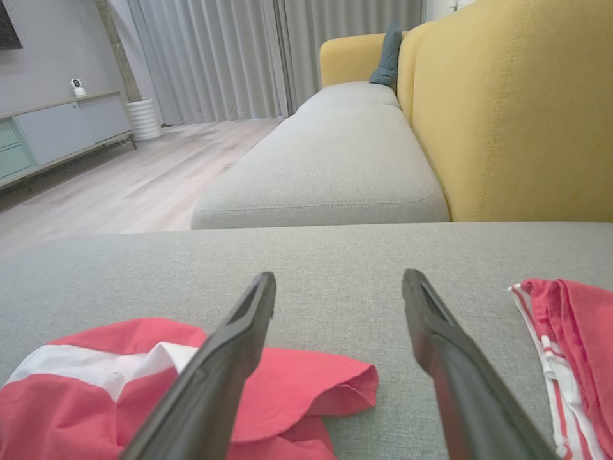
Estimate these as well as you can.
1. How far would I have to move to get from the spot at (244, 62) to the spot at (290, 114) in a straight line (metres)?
0.70 m
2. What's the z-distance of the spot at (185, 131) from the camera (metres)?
3.62 m
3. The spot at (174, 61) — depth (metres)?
3.76 m
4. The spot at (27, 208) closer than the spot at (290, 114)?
Yes
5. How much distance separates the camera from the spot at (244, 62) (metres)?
3.59 m
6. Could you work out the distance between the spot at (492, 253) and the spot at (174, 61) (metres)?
4.26 m
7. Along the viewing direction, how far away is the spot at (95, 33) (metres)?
3.15 m
